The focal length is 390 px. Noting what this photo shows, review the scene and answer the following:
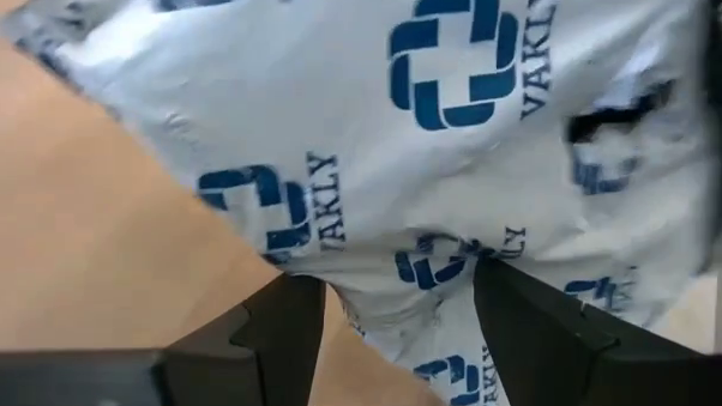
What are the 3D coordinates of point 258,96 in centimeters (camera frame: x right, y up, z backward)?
(-1.7, 1.8, -6.6)

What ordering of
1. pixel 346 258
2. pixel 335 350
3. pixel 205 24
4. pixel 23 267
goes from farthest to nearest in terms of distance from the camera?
pixel 335 350 → pixel 23 267 → pixel 346 258 → pixel 205 24

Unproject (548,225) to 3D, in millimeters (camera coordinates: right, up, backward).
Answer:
(43, -5, -89)

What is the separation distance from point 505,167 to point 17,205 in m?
0.143

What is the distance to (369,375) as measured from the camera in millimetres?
154

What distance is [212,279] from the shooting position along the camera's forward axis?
0.139 m

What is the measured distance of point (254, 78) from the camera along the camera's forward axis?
6.5cm

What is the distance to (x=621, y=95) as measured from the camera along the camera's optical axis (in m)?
0.078

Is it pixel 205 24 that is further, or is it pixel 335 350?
pixel 335 350

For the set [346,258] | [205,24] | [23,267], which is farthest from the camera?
[23,267]

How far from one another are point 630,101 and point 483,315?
0.058 m

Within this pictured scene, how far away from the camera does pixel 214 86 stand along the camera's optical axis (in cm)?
6.4

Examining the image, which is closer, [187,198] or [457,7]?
[457,7]

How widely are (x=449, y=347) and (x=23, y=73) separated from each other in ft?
0.539

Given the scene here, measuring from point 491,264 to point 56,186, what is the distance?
13.7cm

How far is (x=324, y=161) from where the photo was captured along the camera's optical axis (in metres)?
0.072

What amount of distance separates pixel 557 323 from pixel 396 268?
35 millimetres

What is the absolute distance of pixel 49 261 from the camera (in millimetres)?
120

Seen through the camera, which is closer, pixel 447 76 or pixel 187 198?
pixel 447 76

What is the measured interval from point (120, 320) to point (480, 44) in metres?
0.130

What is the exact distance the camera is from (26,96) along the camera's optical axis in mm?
131

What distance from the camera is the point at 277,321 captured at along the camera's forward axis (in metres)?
0.067

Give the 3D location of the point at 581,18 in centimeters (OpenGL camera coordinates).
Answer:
(4.0, 3.3, -6.9)
